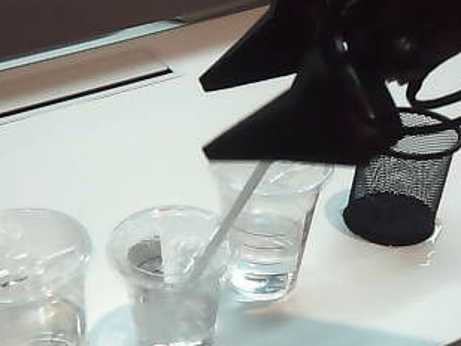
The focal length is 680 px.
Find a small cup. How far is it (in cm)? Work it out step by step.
Pixel: (157, 243)
Edge pixels: (131, 303), (223, 273)
Size in the image = √((223 − 131)² + (303 − 273)²) = 97 px
True size ≈ 7.1 cm
Distance from the camera = focal length × true size ÷ size in the image = 680 × 7.1 ÷ 97 = 49.8 cm
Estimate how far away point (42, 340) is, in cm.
42.9
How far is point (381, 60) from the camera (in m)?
0.35
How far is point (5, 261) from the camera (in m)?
0.42
